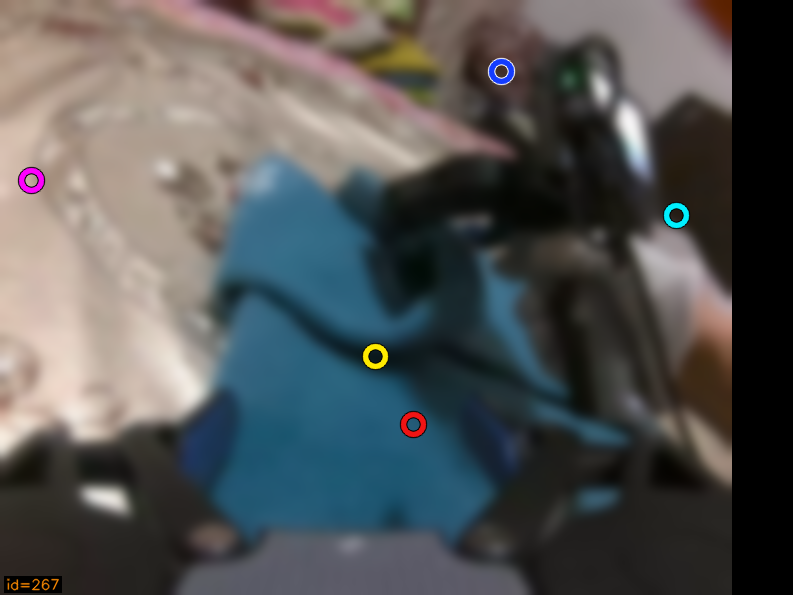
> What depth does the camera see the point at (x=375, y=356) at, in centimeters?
25.4cm
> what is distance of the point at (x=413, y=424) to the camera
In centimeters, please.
23.1cm
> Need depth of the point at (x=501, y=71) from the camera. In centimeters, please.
177.3cm
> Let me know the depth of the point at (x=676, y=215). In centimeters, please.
124.5cm
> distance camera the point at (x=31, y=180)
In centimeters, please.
22.1cm
